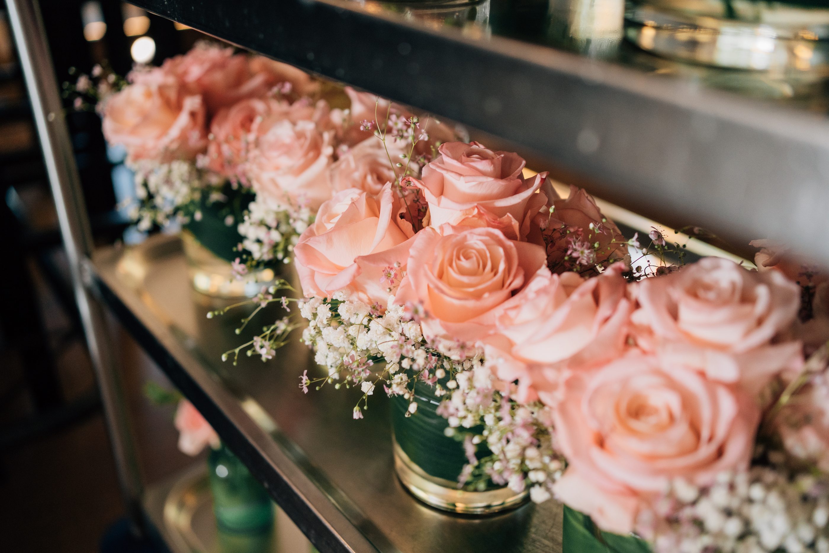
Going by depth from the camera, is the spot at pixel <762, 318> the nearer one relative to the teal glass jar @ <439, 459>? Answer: Yes.
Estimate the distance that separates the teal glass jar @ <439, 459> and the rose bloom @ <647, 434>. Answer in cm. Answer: 19
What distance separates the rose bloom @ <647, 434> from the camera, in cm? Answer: 35
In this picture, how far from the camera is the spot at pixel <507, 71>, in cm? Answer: 33
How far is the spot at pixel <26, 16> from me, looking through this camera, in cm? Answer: 66
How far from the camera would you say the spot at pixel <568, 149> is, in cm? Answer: 32
